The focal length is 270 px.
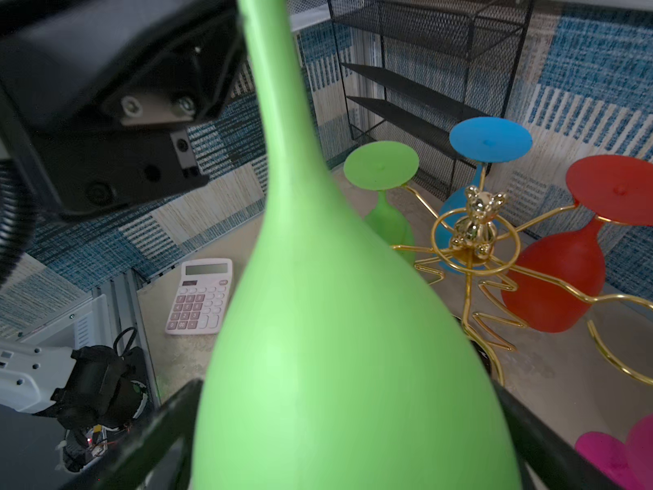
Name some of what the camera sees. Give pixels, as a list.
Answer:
- red glass [560, 255]
- gold wire wine glass rack [475, 262]
- green wine glass [326, 297]

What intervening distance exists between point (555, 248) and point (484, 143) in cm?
12.1

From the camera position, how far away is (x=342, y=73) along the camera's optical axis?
723mm

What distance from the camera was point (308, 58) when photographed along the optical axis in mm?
655

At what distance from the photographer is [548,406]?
1.231 feet

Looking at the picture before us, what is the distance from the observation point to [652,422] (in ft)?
0.781

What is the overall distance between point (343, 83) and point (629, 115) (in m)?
0.587

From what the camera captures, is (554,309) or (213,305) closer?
(554,309)

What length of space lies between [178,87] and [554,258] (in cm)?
32.9

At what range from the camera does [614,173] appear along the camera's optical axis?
0.688 feet

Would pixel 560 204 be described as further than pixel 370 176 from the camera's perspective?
Yes

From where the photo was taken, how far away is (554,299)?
26.9 centimetres

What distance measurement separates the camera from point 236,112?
0.632 m

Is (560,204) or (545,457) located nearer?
(545,457)

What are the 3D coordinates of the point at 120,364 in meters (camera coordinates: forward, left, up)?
(0.436, 0.310, -0.168)

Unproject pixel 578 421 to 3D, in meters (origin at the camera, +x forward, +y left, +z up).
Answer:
(0.359, -0.344, -0.225)

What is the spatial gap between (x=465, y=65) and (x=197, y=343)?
0.717m

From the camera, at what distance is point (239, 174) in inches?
28.33
